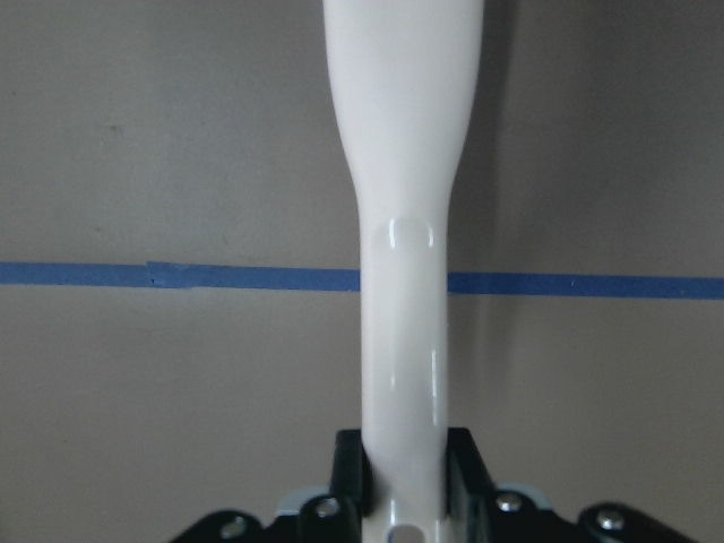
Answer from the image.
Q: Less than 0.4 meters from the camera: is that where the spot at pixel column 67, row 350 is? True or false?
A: True.
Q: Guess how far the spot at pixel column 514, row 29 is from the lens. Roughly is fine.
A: 0.18 meters.
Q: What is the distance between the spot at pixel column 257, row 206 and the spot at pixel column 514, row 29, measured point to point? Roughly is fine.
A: 0.11 meters.
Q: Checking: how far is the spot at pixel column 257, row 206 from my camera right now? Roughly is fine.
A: 0.20 meters.
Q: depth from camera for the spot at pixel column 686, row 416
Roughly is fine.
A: 0.24 meters.
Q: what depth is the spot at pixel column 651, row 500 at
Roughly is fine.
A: 0.26 meters.
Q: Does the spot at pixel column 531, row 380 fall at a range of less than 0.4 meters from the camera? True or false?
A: True.
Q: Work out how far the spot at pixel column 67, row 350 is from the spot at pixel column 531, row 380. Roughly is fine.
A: 0.20 meters.
